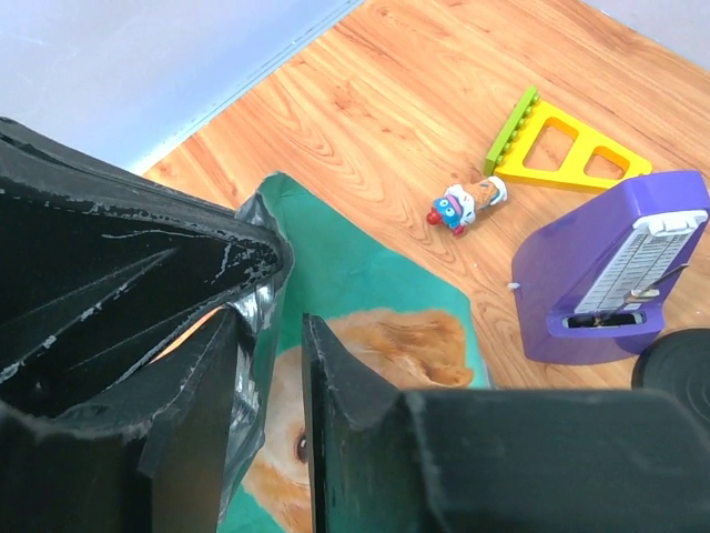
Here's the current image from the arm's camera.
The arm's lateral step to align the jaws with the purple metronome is 20.3 centimeters right.
